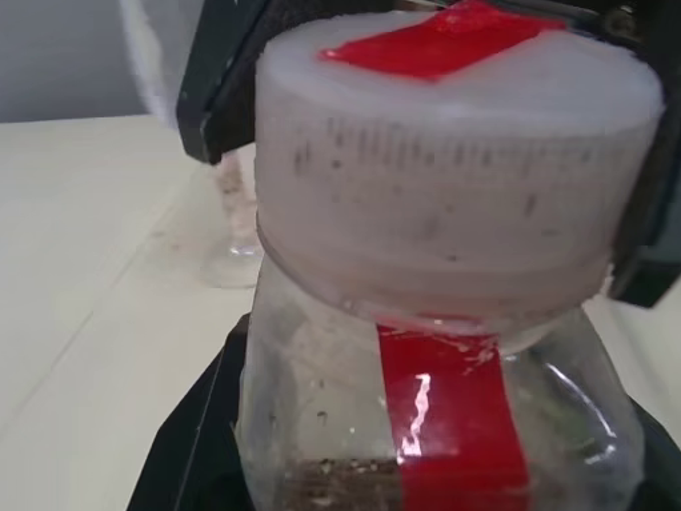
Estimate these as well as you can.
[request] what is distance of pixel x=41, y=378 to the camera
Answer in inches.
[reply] 11.2in
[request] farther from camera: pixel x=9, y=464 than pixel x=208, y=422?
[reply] yes
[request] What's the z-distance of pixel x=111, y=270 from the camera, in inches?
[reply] 14.3in
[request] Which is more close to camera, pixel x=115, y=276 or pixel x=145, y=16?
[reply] pixel x=145, y=16
